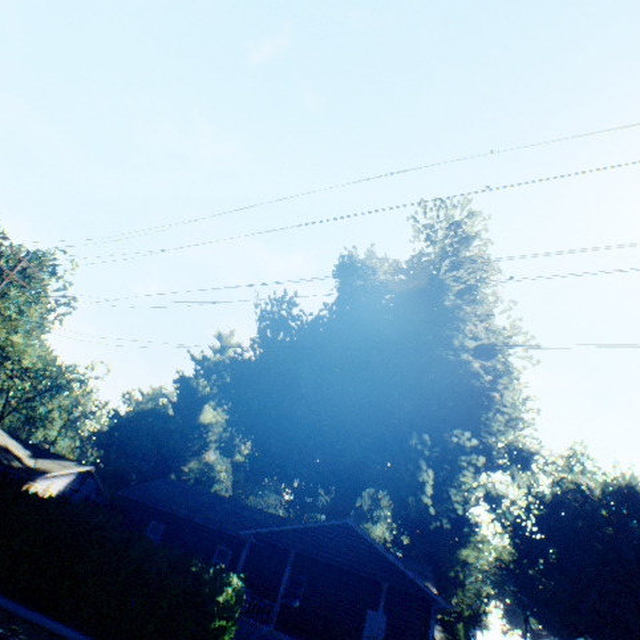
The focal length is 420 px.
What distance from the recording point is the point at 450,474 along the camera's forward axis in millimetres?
32182

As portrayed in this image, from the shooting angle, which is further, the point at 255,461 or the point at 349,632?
the point at 255,461

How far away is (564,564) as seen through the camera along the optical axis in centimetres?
4940

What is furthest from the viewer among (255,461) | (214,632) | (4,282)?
(255,461)

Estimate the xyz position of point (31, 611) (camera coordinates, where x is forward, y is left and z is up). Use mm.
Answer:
(14711, 9317, -9342)

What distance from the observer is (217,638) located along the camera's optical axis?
14631 millimetres

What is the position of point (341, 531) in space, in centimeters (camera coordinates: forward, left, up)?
(2436, -121, -1143)

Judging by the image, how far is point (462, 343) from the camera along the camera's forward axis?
92.9 feet

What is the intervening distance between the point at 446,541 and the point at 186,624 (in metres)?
27.2

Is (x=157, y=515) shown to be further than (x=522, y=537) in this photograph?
No

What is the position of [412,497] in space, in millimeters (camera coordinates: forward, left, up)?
(27280, -5682, -10791)

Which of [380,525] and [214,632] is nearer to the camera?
[214,632]

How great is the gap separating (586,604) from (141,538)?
4922 centimetres

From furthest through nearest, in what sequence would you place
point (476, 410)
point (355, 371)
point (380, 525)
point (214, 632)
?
point (380, 525) > point (476, 410) > point (355, 371) > point (214, 632)

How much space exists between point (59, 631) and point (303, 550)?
12757mm

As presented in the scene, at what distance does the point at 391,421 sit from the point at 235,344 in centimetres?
3089

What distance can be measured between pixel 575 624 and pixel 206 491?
40.5 meters

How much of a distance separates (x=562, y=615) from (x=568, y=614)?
2.52ft

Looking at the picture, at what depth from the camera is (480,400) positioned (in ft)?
134

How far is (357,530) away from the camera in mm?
23845

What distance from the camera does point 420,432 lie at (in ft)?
100

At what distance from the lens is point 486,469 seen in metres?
41.8

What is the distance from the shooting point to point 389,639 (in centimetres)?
2598
